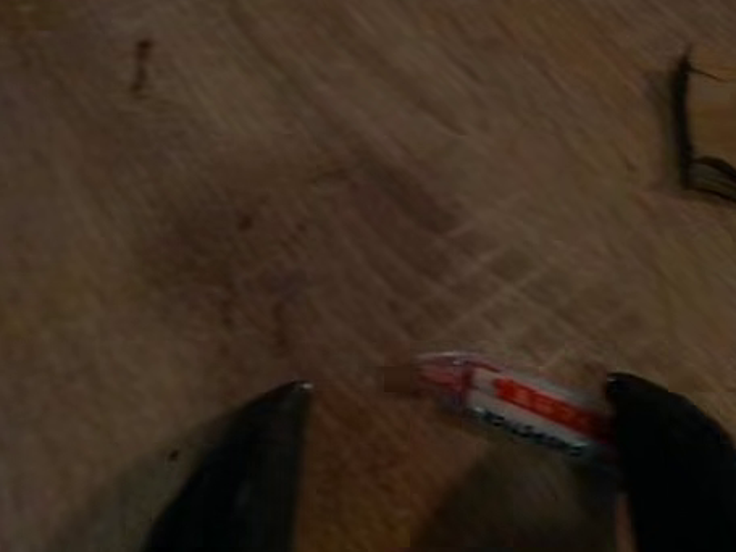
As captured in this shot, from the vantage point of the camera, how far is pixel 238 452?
3.37 inches

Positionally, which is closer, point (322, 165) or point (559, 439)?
point (559, 439)

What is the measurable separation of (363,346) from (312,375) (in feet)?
0.04

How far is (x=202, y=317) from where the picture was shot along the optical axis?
12.1 cm

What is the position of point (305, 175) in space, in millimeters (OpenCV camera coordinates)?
(-12, -20, 137)

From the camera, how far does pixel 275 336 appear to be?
0.12 metres

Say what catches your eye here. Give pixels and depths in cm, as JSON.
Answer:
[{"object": "thin red-and-white wrapper", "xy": [517, 399], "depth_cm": 11.2}]

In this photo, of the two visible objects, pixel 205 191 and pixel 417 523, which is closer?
pixel 417 523

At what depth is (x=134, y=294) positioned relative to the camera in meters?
0.12

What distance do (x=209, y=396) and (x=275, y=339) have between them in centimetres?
1.5

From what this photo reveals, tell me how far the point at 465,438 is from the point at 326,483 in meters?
0.03

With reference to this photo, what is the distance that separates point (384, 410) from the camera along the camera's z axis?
0.370 feet

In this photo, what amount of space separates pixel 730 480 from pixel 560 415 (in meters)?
0.03

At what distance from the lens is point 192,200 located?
0.437 ft

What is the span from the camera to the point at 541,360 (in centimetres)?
11.7

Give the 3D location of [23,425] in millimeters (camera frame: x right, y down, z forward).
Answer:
(-57, 25, 111)

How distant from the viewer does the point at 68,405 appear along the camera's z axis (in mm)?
113

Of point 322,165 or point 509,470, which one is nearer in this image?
point 509,470
